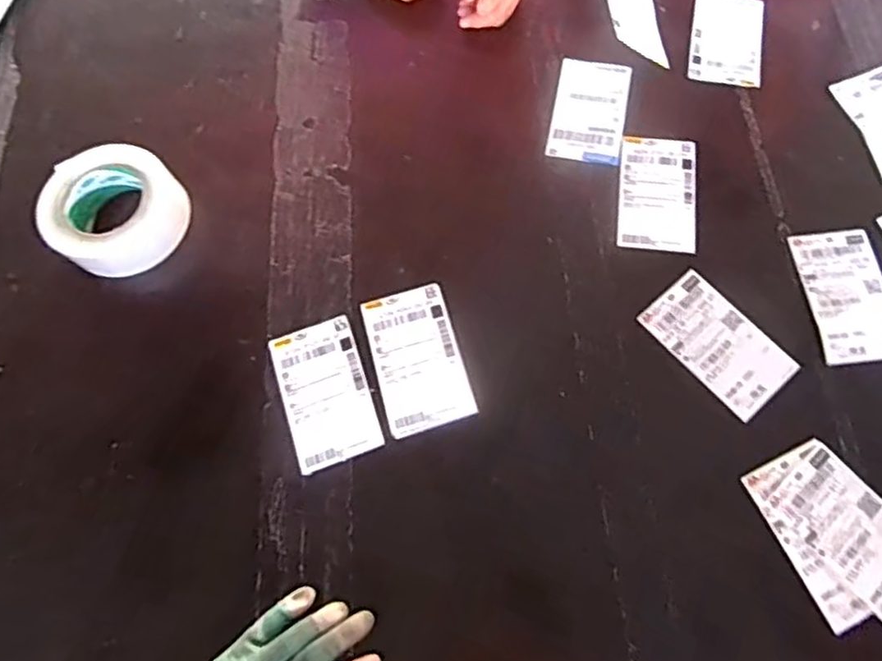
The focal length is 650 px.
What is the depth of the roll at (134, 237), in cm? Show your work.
Opposite edges: (34, 211), (192, 211)
True size ≈ 16.2 cm
Apparent size = 192 - 34 = 158 px
Depth = focal length * true size / apparent size = 650 * 16.2 / 158 = 66.6 cm
